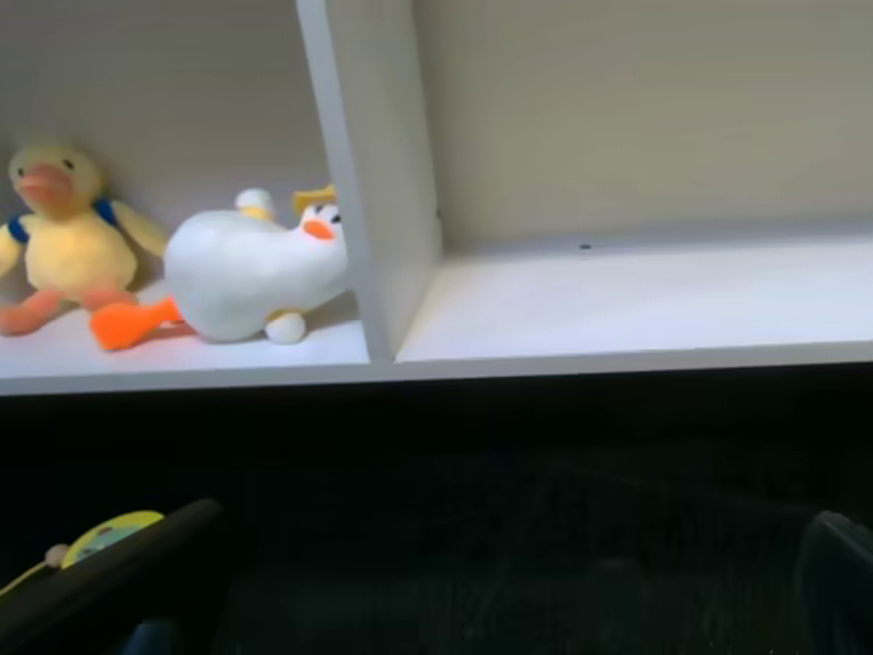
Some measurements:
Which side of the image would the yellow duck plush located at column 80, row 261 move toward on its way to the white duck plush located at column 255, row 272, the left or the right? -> Right.
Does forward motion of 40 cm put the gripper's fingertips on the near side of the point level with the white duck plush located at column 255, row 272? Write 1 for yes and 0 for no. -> 0
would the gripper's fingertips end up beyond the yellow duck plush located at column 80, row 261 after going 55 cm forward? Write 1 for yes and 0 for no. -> 1
